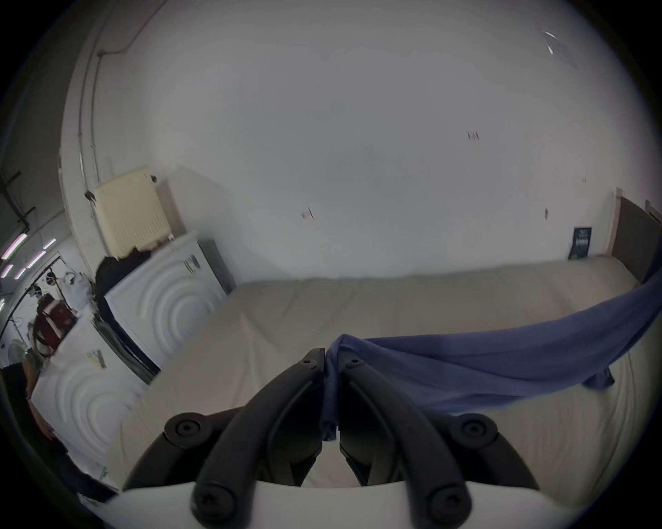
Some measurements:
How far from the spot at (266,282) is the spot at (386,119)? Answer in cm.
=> 81.3 cm
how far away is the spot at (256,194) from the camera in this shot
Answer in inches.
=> 30.3 in
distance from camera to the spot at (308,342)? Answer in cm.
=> 50.0 cm
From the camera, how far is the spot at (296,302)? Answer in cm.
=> 68.0 cm
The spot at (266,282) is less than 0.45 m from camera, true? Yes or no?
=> no
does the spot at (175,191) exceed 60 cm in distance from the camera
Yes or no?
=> yes
